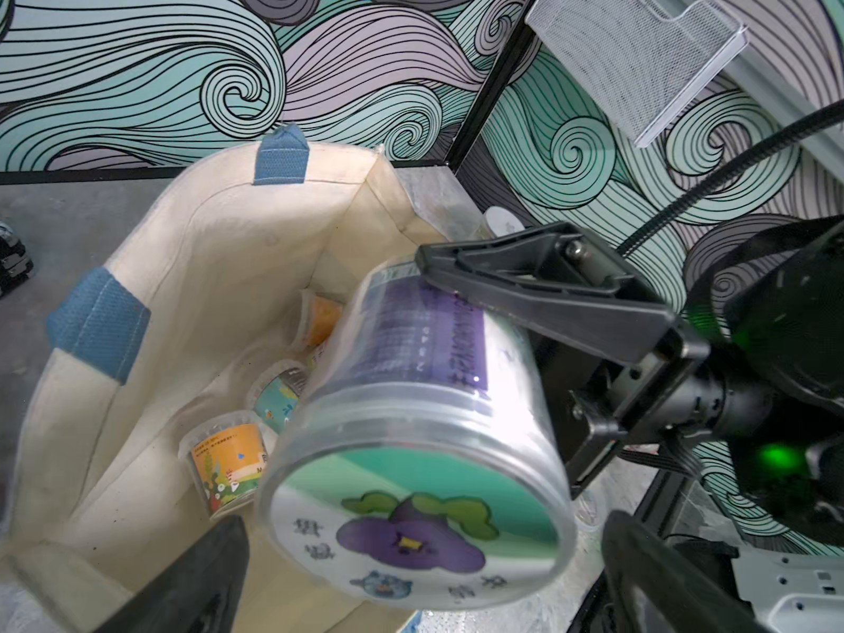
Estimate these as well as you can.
If you had to point to where the open canvas bag at 188,257 is, would you point right or left of centre?
Left.
In a left-right flipped copy of this image, is the gripper to the left or right of the small jar at 227,460?
Left.
